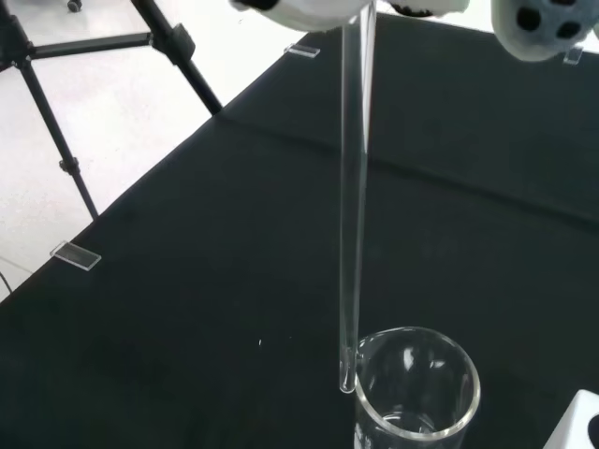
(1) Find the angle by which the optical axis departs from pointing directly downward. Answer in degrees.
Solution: Around 46°.
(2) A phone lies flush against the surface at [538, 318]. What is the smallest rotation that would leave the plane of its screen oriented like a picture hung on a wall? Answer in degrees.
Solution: Around 90°.
